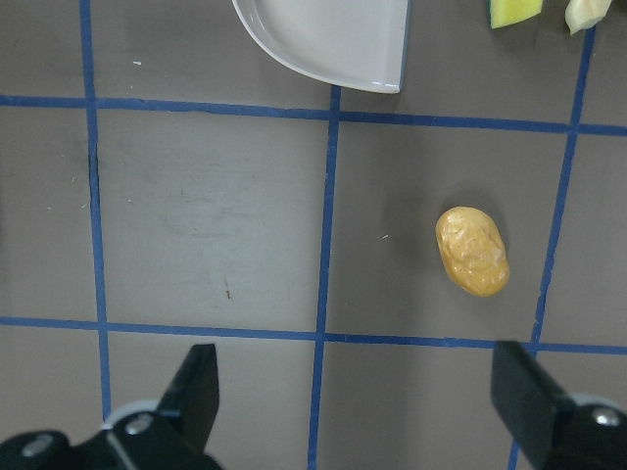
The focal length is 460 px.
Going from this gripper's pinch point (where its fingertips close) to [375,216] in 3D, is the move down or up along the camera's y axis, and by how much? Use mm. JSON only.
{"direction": "up", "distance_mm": 56}

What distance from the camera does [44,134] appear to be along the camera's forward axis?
45.4 centimetres

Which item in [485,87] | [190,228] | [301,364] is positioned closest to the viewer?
[485,87]

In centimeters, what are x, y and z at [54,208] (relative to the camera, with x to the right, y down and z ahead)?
(-27.5, -2.7, 47.1)

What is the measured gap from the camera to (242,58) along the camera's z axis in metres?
0.438

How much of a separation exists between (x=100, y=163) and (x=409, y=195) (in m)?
0.314

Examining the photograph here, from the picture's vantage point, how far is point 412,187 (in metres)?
0.468

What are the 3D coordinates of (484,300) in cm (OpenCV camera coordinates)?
(17.7, 7.2, 49.7)

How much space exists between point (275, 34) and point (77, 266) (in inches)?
12.40

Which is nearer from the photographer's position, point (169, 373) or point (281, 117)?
point (281, 117)

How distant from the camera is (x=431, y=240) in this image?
18.94 inches

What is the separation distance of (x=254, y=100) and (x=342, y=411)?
1.169 ft

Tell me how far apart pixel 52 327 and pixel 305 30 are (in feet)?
1.354

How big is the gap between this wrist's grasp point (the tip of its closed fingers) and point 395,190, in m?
0.327

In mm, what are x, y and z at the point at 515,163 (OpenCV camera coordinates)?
(197, -72, 463)

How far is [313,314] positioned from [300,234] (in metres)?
0.091

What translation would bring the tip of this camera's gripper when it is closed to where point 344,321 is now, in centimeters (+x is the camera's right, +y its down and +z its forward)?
(1.4, 5.7, 34.2)

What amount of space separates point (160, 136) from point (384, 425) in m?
0.403

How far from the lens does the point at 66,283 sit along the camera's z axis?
0.490m

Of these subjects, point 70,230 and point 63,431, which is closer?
point 70,230

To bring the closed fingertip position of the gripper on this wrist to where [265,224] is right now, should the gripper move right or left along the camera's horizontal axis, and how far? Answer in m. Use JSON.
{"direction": "left", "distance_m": 0.069}

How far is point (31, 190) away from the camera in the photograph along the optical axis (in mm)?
467

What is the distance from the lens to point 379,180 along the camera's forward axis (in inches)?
18.34

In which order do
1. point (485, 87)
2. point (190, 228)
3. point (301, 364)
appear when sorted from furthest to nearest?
point (301, 364)
point (190, 228)
point (485, 87)

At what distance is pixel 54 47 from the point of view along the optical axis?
435 millimetres

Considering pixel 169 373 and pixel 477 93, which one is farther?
pixel 169 373

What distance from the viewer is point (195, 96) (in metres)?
0.446
